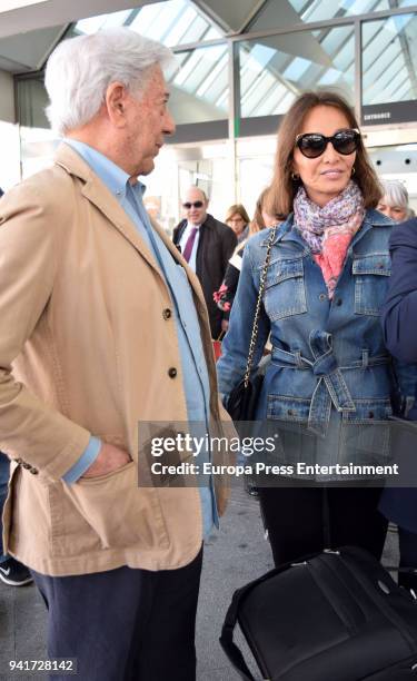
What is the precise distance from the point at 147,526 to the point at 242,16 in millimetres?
8603

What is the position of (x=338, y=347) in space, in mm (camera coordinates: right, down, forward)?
(363, 20, 1695)

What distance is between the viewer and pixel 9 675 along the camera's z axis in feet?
6.98

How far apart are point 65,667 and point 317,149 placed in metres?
1.48

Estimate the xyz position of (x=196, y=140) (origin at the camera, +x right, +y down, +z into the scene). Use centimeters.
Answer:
(-18, -294, 896)

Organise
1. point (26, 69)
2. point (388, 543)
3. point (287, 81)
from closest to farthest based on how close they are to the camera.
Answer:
point (388, 543), point (287, 81), point (26, 69)

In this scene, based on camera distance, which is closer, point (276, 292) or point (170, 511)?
point (170, 511)

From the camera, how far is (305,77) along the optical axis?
322 inches

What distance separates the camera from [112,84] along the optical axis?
52.2 inches

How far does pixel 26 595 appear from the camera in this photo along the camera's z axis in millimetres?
2680

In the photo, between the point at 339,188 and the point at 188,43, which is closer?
the point at 339,188

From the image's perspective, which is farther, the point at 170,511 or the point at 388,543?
the point at 388,543

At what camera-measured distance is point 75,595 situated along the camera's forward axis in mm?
1312

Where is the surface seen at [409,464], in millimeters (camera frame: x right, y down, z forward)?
(541, 333, 1635)

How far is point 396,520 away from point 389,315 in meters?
0.55

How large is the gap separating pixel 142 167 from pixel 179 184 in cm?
785

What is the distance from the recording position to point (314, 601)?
55.6 inches

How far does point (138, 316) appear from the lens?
127 centimetres

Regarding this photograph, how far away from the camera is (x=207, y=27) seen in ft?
28.3

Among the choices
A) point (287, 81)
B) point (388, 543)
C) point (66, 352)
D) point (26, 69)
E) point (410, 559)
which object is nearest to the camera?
point (66, 352)

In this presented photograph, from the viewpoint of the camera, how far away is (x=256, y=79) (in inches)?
338

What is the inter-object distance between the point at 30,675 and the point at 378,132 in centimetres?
746

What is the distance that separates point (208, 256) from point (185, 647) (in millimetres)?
4620
